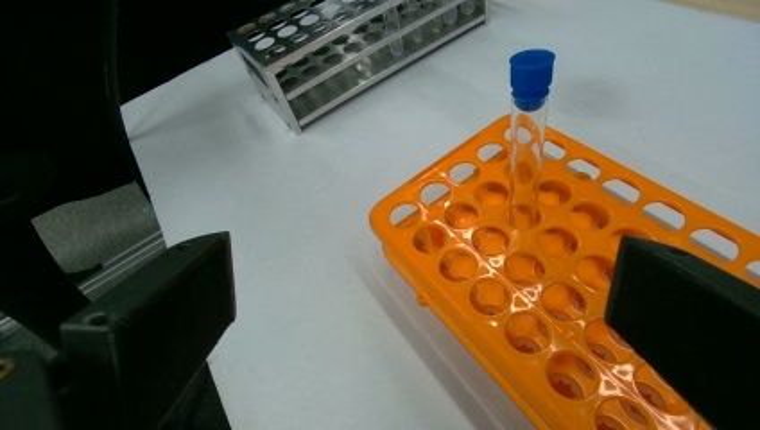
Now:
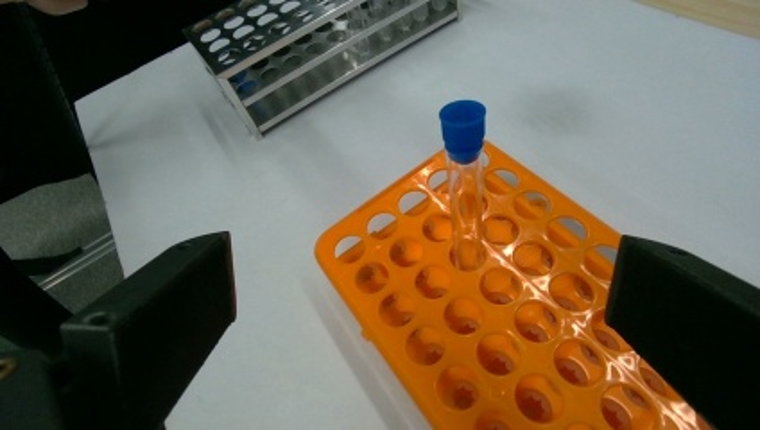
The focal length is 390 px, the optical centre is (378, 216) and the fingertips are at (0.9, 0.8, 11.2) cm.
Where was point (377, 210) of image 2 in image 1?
[430, 180]
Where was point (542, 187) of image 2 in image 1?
[590, 154]
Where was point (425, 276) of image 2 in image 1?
[482, 238]
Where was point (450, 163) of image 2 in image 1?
[516, 113]
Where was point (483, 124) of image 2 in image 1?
[552, 67]
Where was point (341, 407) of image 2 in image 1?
[398, 372]
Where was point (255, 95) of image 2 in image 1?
[297, 89]
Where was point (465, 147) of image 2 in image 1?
[532, 92]
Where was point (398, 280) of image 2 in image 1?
[457, 240]
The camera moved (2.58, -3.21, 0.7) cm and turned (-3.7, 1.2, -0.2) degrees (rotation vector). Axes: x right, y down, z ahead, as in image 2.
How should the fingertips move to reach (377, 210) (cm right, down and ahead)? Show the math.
Match in image 1: (430, 180)
Lens distortion: small
Corrected for the turn = (430, 180) rotated by (3.7, -1.2, 0.2) degrees = (422, 155)
Disparity in y = 155 - 210 = -55 px
Pixels from centre = 155 - 216 = -61 px
Depth = (focal length * move down - pixels from centre * move ahead) / disparity = (390 * (-3.21) - (-61) * 0.7) / (-55) = (-1251.9 - (-42.7)) / (-55) = -1209.2 / (-55) = 22.0 cm
Right of the camera = (x - centre x) * depth / focal length = (377 - 378) * 22.0 / 390 = -0.1 cm
Down from the camera = (y - centre y) * depth / focal length = (210 - 216) * 22.0 / 390 = -0.3 cm
Offset = (right, down, depth) - fingertips = (-0.1, -0.3, 22.0) - (0.9, 0.8, 11.2) = (-1.0, -1.1, 10.8) cm
Between the fingers? no
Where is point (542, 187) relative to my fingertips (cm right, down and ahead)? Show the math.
Match in image 1: (590, 154)
Lens distortion: small
Corrected for the turn = (590, 154) rotated by (3.7, -1.2, 0.2) degrees = (582, 129)
Disparity in y = 129 - 187 = -58 px
Pixels from centre = 129 - 216 = -87 px
Depth = (focal length * move down - pixels from centre * move ahead) / disparity = (390 * (-3.21) - (-87) * 0.7) / (-58) = (-1251.9 - (-60.9)) / (-58) = -1191 / (-58) = 20.5 cm
Right of the camera = (x - centre x) * depth / focal length = (542 - 378) * 20.5 / 390 = 8.6 cm
Down from the camera = (y - centre y) * depth / focal length = (187 - 216) * 20.5 / 390 = -1.5 cm
Offset = (right, down, depth) - fingertips = (8.6, -1.5, 20.5) - (0.9, 0.8, 11.2) = (7.7, -2.3, 9.3) cm
Between the fingers? no
